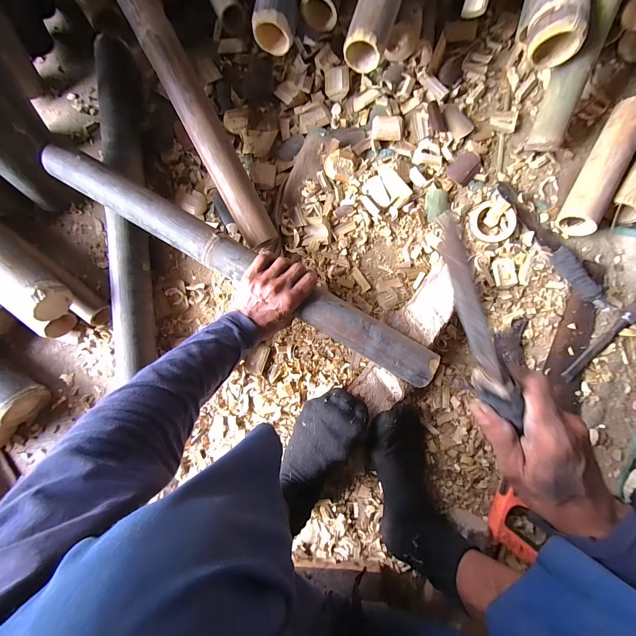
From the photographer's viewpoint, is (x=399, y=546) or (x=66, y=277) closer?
(x=399, y=546)

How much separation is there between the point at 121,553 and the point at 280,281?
0.326 m

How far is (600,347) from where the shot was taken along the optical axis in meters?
0.492

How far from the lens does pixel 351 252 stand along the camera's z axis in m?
0.525

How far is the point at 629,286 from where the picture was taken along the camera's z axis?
0.500 meters

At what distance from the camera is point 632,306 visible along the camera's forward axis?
48.6cm

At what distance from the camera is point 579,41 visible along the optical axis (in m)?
0.395

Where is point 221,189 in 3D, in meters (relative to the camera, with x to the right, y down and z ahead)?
(-0.158, -0.211, 0.476)

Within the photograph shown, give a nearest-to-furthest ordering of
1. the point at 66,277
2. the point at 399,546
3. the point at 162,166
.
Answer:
the point at 399,546 < the point at 66,277 < the point at 162,166

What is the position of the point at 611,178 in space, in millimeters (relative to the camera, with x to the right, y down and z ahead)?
(465, -221, 461)

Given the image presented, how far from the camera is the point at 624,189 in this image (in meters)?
0.467

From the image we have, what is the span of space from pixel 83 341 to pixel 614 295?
0.951 metres

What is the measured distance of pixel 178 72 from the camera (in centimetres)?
43.9

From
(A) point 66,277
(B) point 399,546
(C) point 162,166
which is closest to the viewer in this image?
(B) point 399,546

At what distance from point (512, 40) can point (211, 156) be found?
0.572 meters

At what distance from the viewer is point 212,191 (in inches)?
20.99

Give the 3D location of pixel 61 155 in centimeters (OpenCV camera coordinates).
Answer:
(-37.7, -23.9, 42.6)

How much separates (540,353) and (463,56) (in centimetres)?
54.7

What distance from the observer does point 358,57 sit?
0.437 m

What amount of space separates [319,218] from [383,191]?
0.123 metres

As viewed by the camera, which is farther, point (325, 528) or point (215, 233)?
point (325, 528)

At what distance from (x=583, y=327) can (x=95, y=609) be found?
66.9 cm

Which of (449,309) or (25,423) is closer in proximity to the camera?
(449,309)
